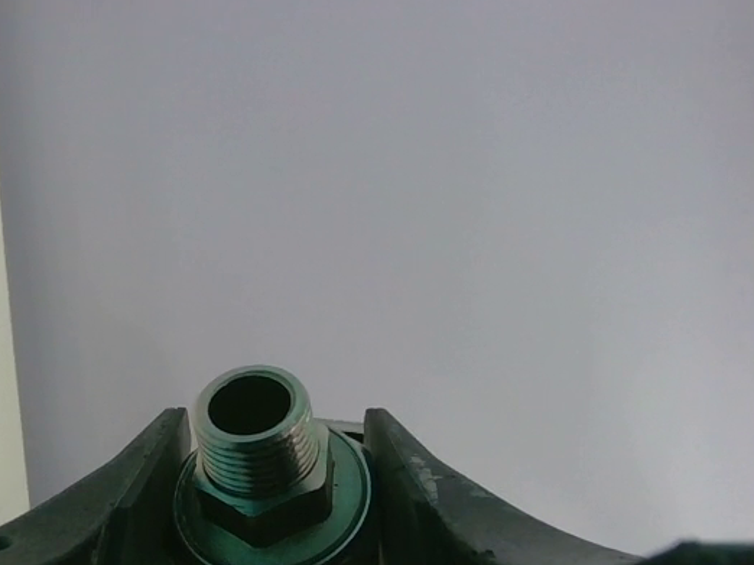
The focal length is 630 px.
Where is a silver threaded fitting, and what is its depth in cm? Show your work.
Pixel: (260, 437)
Edge pixels: (223, 374), (285, 490)
Span in pixels = sqrt((285 - 223)^2 + (490 - 374)^2) = 132 px
Physical span: about 2.3 cm
Distance from the camera = focal length * physical span / span in pixels = 630 * 2.3 / 132 = 11.0 cm
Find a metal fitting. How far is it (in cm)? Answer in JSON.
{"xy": [273, 493], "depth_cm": 10.7}
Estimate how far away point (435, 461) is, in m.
0.11
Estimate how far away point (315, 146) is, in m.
0.72
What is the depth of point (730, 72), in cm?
76.6
